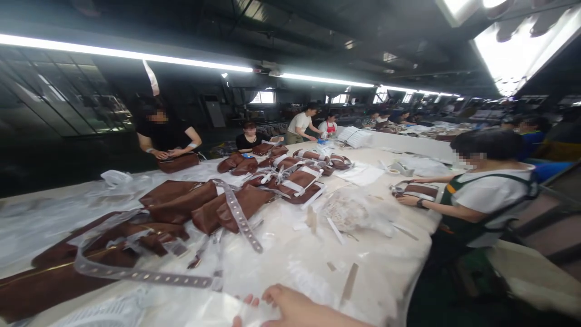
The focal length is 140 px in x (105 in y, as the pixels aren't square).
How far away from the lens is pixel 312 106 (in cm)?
226.0

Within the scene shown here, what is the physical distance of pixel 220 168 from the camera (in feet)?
4.500

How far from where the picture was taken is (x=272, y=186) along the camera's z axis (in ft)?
3.211

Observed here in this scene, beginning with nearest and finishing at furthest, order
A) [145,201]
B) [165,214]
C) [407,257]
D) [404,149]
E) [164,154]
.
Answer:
[407,257]
[165,214]
[145,201]
[164,154]
[404,149]

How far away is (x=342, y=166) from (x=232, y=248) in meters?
1.159

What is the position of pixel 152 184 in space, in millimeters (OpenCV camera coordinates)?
(-1207, 222, 1202)

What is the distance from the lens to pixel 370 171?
145.2 centimetres

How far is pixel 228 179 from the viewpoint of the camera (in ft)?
4.291

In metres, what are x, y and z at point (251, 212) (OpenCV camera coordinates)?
(-0.254, 0.362, 0.815)

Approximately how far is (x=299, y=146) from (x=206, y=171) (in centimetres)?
138.8

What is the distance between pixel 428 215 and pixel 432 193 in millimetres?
250

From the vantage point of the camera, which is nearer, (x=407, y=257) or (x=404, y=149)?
(x=407, y=257)

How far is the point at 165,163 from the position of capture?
141.9cm

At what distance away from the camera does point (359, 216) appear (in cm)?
76.7

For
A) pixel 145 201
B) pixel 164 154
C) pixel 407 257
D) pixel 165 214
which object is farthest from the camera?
pixel 164 154

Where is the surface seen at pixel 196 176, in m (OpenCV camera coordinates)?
(-0.902, 0.150, 1.294)

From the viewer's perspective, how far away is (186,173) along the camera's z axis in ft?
4.323

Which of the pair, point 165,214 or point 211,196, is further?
point 211,196

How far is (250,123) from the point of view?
6.304 feet

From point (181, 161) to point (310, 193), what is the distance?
1.396 meters

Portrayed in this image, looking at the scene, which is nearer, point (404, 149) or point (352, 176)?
point (352, 176)

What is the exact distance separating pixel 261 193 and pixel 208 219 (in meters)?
0.327

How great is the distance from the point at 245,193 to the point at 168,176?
88.7 cm
